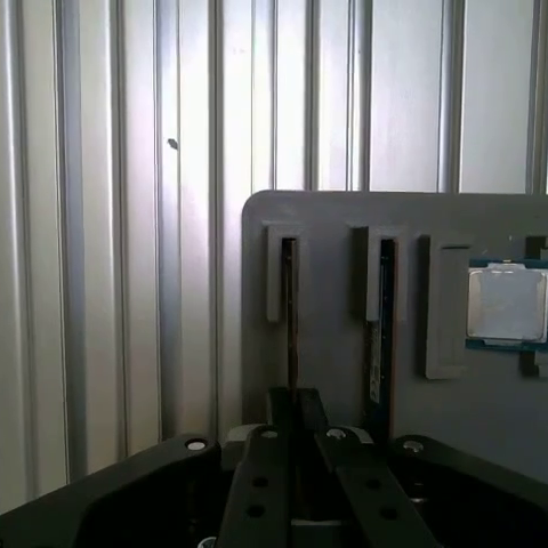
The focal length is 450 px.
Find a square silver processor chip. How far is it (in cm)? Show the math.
Position in the image: (512, 293)
Opposite edges: (510, 348), (512, 261)
Size in the image = √((512 − 510)² + (348 − 261)²) = 87 px
Real size ≈ 3.5 cm
Distance = focal length × real size ÷ size in the image = 450 × 3.5 ÷ 87 = 18.1 cm
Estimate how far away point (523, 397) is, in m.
0.192
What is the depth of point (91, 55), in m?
0.181
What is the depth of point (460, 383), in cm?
19.0
